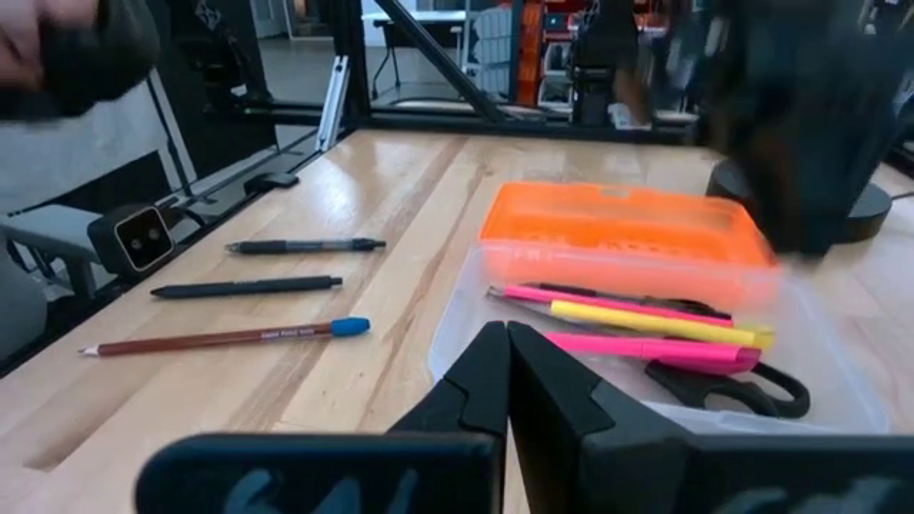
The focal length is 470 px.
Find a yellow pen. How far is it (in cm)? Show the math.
Position in the image: (700, 330)
Edge pixels: (550, 308), (772, 341)
Size in pixels = √((772 − 550)² + (341 − 308)²) = 224 px
Real size ≈ 12.7 cm
Depth = focal length × real size / size in pixels = 470 × 12.7 / 224 = 26.6 cm
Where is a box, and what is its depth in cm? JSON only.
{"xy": [804, 354], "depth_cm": 27.0}
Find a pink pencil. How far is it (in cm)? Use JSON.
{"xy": [516, 291], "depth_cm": 32.0}
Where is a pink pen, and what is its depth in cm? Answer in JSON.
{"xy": [721, 359], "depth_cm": 25.0}
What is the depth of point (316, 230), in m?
0.432
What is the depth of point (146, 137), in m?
2.159
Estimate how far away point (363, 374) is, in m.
0.277
